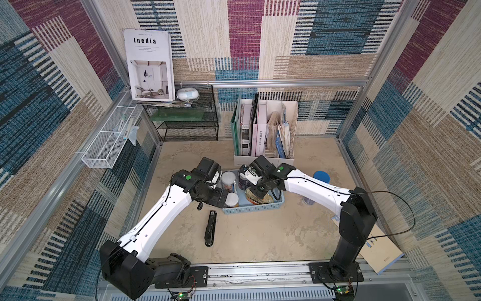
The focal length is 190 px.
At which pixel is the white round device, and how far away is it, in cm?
(186, 93), 87.1 cm
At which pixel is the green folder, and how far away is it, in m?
(235, 122), 0.866 m
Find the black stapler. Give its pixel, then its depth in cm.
(210, 233), 81.9 cm
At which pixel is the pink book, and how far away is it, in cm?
(259, 149), 105.4 cm
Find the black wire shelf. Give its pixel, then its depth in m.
(192, 115), 1.048 m
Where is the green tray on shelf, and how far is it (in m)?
(185, 115), 1.041 m
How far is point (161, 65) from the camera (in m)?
0.790
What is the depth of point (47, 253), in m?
0.549
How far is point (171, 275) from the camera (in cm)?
59.5
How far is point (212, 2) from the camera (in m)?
0.708
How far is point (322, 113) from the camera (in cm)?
114.0
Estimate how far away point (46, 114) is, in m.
0.552
